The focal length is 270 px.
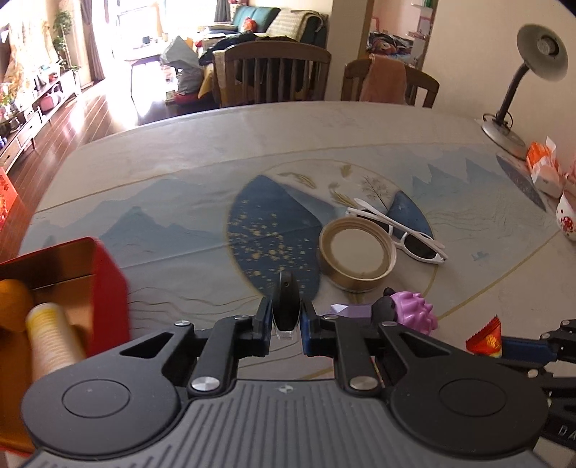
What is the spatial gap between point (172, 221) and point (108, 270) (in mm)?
107

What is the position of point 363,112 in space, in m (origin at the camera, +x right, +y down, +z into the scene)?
(0.161, -0.265, 0.498)

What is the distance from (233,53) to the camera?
874 millimetres

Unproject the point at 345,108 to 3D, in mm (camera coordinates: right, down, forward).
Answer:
(126, -276, 505)

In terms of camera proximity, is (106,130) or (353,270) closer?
(353,270)

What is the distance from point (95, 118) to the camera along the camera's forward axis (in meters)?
2.143

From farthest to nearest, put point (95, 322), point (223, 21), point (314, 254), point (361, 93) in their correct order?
point (223, 21)
point (361, 93)
point (314, 254)
point (95, 322)

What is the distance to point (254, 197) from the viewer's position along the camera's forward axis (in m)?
0.315

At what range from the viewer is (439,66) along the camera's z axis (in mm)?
849

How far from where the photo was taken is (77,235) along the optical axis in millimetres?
261

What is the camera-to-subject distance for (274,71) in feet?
3.331

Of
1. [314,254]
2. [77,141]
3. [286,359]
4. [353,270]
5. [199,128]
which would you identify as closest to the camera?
[286,359]

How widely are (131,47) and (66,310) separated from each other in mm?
4511

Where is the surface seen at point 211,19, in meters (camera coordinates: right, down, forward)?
(-1.189, -3.553, 3.114)

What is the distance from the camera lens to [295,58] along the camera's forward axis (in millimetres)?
937

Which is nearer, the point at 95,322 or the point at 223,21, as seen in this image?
the point at 95,322

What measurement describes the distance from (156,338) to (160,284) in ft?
0.554

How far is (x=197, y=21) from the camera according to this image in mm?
3058

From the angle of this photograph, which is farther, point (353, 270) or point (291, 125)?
point (291, 125)

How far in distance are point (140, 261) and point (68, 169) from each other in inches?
11.28

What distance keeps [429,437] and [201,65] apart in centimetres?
240.0

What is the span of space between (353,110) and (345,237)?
1.212ft

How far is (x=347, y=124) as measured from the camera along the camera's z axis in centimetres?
45.6
